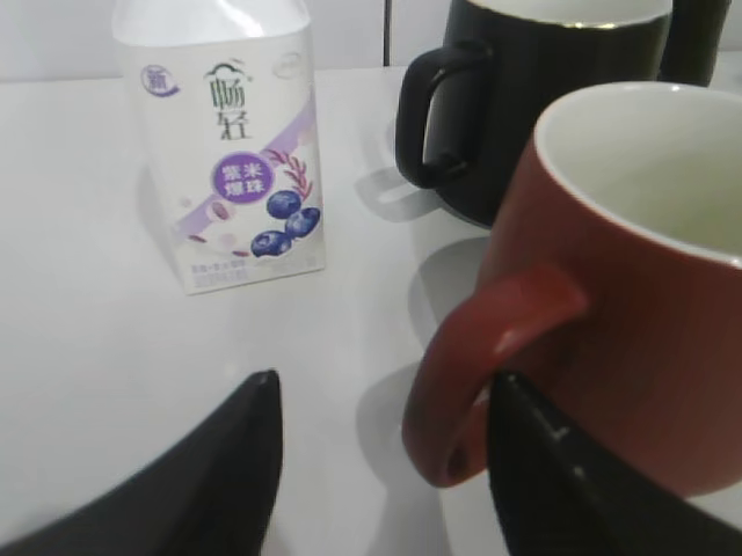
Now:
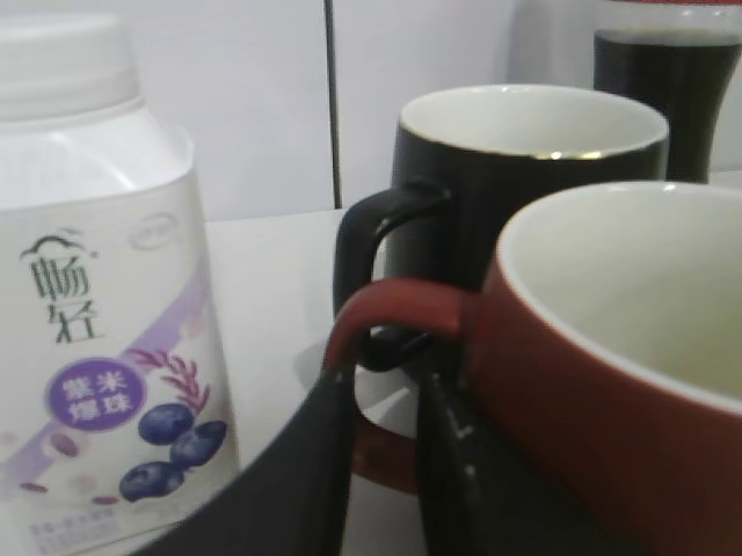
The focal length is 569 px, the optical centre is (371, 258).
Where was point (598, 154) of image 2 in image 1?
[612, 25]
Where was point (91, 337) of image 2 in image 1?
[242, 137]
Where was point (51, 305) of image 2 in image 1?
[220, 112]
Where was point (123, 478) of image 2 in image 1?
[253, 240]
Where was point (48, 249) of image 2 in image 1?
[221, 72]
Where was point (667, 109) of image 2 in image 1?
out of view
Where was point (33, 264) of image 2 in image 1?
[211, 82]
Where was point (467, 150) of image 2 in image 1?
[510, 16]
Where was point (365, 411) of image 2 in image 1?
[410, 222]
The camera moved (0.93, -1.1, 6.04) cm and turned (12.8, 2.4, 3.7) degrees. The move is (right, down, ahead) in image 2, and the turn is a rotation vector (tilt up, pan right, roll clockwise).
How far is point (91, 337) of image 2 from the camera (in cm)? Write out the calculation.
In image 1: (242, 137)
Lens distortion: small
Without the rotation = (242, 137) rotated by (-12.8, -2.4, -3.7) degrees = (216, 274)
Disparity in x = 216 − 91 = 125 px
Pixels from centre = 216 − 371 = -155 px
Depth = (focal length × move right − pixels from centre × move ahead) / disparity = (569 × 0.93 − (-155) × 6.04) / 125 = (529.17 − (-936.2)) / 125 = 1465.37 / 125 = 11.7 cm
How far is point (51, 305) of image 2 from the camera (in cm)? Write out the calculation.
In image 1: (220, 112)
Lens distortion: small
Without the rotation = (220, 112) rotated by (-12.8, -2.4, -3.7) degrees = (194, 252)
Disparity in x = 194 − 51 = 143 px
Pixels from centre = 194 − 371 = -177 px
Depth = (focal length × move right − pixels from centre × move ahead) / disparity = (569 × 0.93 − (-177) × 6.04) / 143 = (529.17 − (-1069.08)) / 143 = 1598.25 / 143 = 11.2 cm
